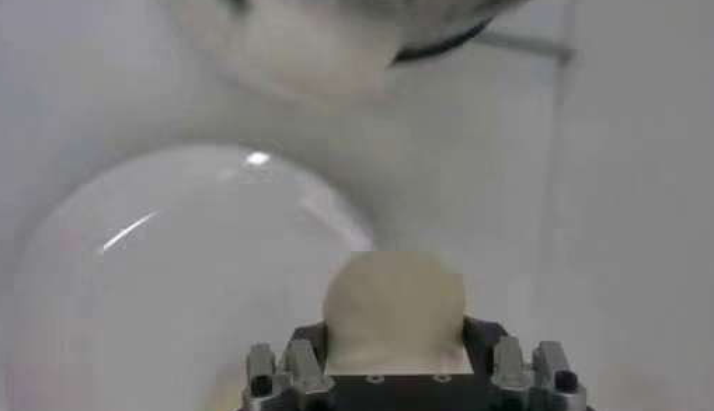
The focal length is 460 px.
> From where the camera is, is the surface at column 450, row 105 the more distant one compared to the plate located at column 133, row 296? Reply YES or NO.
YES
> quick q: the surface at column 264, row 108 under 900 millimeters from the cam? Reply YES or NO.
YES
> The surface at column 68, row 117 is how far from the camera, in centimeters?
Roughly 37.5 centimeters.
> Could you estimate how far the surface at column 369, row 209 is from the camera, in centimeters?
It's about 46.0 centimeters away.
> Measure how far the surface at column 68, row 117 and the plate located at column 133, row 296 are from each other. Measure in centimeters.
About 15.1 centimeters.
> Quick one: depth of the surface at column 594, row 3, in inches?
It's 22.2 inches away.
